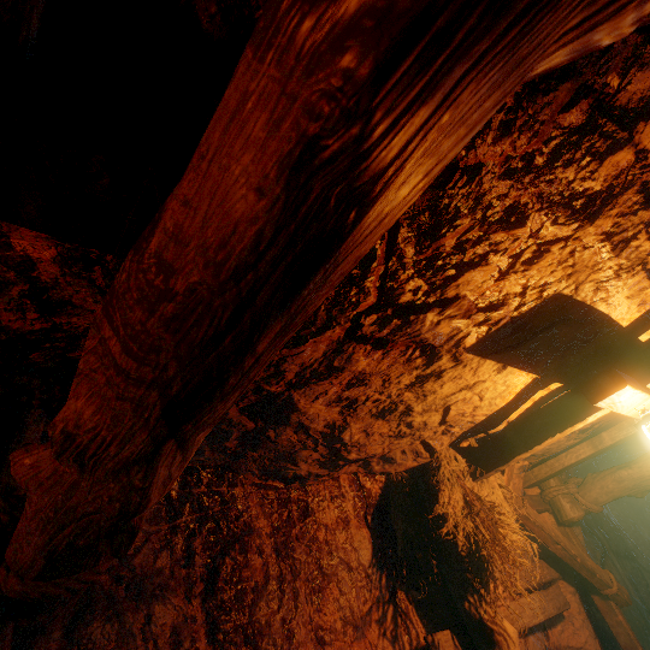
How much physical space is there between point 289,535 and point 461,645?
1783mm

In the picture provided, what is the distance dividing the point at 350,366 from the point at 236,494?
1759mm

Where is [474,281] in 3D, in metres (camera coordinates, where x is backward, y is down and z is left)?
(-1.95, -0.22, -0.76)

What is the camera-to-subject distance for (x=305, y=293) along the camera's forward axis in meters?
0.68

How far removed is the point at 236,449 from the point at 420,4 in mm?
3087

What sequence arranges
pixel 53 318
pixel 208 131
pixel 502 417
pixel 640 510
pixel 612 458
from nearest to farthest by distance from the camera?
pixel 208 131 → pixel 53 318 → pixel 502 417 → pixel 612 458 → pixel 640 510

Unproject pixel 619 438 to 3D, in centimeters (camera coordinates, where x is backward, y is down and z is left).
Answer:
(-473, 138, -357)

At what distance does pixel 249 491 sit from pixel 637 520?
9859mm

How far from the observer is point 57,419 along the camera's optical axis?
3.19 feet

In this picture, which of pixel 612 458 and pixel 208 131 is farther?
pixel 612 458

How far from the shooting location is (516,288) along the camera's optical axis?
214 centimetres

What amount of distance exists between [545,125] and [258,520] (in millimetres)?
3316

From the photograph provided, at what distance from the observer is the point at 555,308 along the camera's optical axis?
254 centimetres

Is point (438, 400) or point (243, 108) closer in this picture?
point (243, 108)

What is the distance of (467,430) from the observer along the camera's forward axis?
4.02m

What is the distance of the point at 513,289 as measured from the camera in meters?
2.14

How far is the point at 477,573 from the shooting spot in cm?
354

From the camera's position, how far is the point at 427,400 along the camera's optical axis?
10.7 feet

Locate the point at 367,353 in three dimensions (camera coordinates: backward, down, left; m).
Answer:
(-2.22, 0.16, -0.25)

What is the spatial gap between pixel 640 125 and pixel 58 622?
3.78 meters

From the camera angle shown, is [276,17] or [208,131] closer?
[276,17]

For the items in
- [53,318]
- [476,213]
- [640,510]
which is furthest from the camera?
[640,510]

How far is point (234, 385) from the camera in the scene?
86cm
